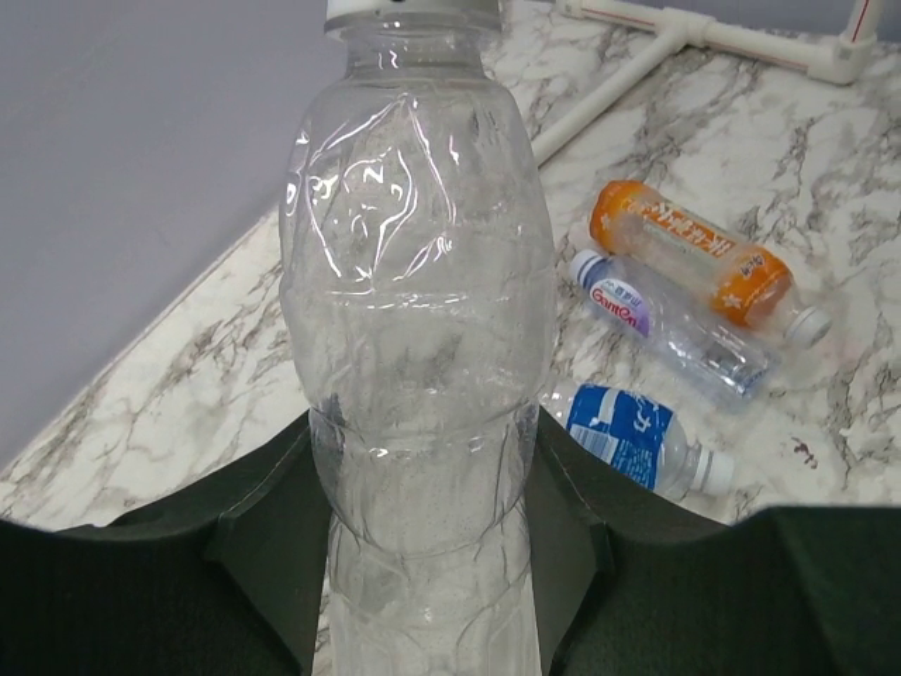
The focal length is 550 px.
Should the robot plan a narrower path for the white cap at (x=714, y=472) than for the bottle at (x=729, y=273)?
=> yes
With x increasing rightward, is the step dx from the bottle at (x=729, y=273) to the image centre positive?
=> no
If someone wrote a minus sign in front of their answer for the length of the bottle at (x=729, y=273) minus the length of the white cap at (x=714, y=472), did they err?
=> yes
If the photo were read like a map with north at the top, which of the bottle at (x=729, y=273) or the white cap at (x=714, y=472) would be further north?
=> the bottle
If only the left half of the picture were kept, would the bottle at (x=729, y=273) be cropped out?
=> yes
